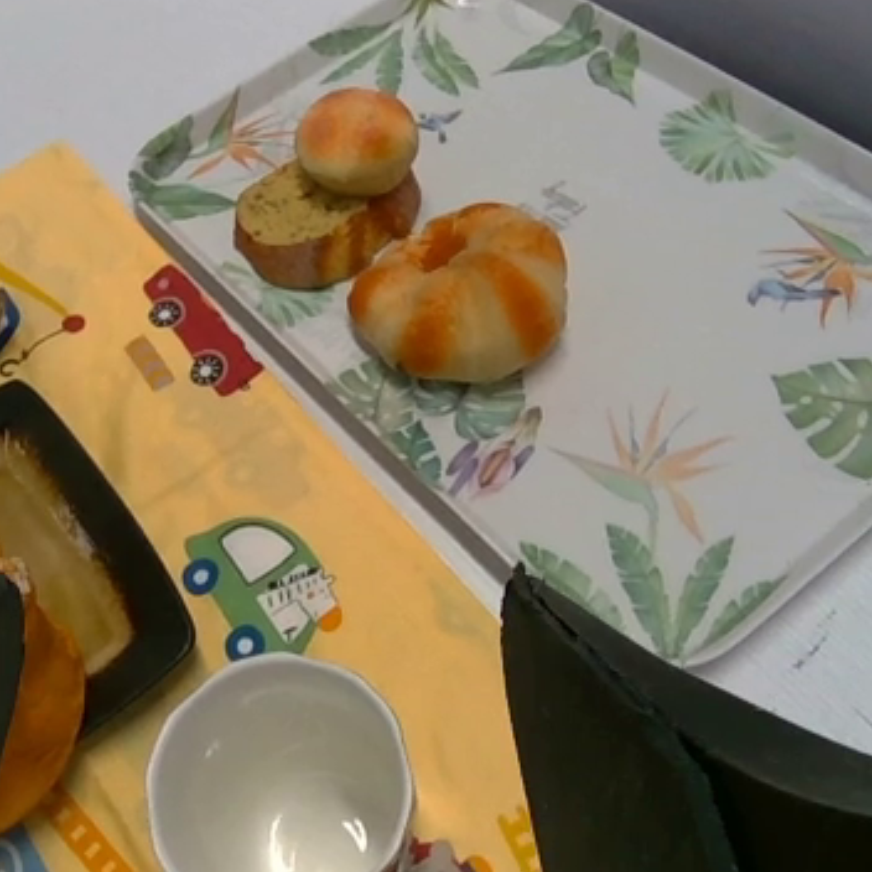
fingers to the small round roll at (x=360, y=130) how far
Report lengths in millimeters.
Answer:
About 413 millimeters.
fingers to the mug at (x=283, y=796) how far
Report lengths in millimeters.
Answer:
About 204 millimeters.
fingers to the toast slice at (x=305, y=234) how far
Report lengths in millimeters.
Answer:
About 406 millimeters.
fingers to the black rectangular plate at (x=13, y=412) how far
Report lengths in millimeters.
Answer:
About 384 millimeters.
